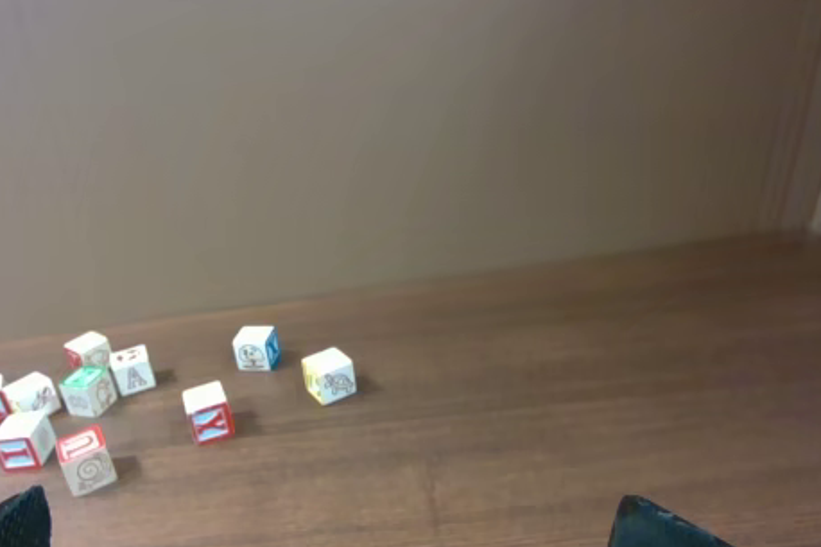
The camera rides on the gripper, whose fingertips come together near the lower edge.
- How far should the hand move laterally to line up with the top cube at [257, 338] (millimetres)? No need to be exact.
- left: 66 millimeters
- In this image, is the pale cube at [328, 372] less than 200 millimeters from the tips of the fingers? Yes or no?
- no
- What's the distance from my viewpoint to the top cube at [257, 338] (millimetres)? No need to be exact.
- about 508 millimeters
